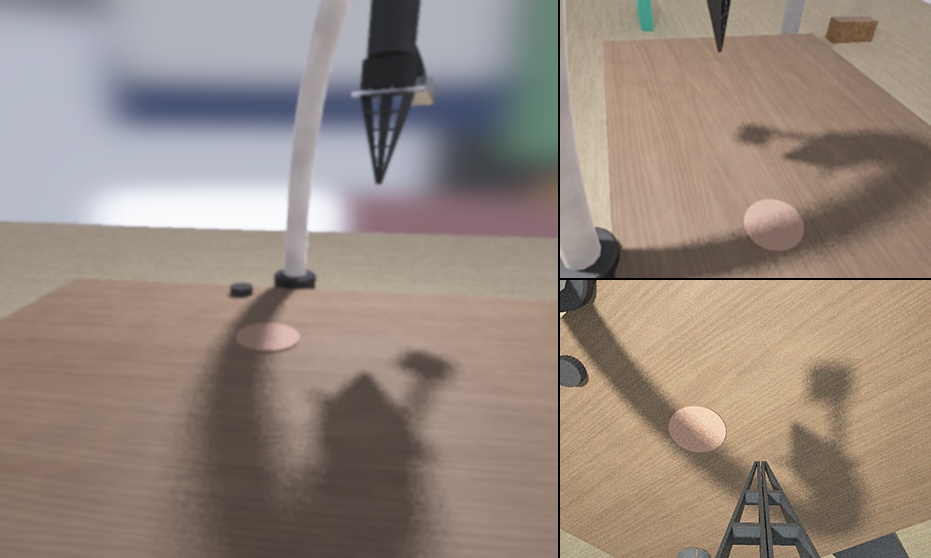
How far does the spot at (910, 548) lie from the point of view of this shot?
approx. 199.2 cm
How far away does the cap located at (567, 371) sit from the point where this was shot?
approx. 36.2 cm
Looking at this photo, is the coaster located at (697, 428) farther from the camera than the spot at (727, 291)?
yes
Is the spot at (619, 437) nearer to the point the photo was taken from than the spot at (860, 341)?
no
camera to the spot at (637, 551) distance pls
approx. 65.3 cm
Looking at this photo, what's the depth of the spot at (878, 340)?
approx. 35.3 cm
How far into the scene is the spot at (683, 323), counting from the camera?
approx. 34.2 cm
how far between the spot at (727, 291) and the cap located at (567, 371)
approx. 25.5 cm
